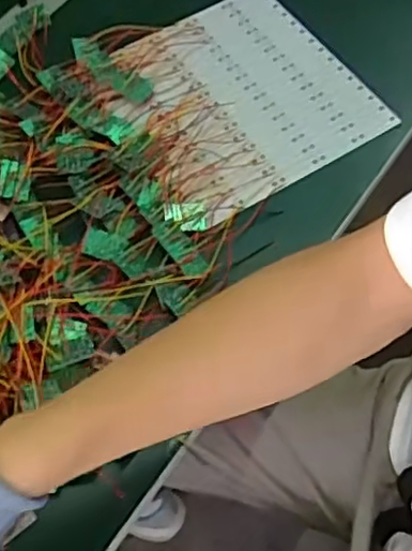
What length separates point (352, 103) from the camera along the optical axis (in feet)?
2.311

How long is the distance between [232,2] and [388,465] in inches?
19.96

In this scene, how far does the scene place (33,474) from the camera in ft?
1.212

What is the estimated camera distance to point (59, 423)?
1.228 feet

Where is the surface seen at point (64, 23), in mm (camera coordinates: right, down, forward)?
(-149, -265, 740)

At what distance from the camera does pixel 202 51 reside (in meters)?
0.741

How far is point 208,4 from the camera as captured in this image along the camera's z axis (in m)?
0.782

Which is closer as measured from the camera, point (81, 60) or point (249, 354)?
point (249, 354)

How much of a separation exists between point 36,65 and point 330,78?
29.8 cm

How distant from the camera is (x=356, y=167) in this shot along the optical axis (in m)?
0.676

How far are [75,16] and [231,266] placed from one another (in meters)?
0.343

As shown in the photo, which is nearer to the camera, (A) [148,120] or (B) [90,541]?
(B) [90,541]

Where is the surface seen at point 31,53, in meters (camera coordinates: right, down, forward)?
(-0.179, -0.228, 0.722)

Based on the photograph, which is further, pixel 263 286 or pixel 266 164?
pixel 266 164

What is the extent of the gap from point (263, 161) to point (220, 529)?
743 millimetres

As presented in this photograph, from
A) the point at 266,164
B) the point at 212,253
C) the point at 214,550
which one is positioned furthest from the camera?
the point at 214,550

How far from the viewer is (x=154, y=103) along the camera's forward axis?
69.4 cm

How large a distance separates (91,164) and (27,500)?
1.155 feet

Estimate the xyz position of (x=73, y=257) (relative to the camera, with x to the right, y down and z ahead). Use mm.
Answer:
(-112, -15, 596)

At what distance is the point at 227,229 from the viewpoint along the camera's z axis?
623 millimetres

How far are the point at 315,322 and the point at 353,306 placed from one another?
0.087 feet

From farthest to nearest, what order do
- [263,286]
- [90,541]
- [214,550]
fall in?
[214,550], [90,541], [263,286]

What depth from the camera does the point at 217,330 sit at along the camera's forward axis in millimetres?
400
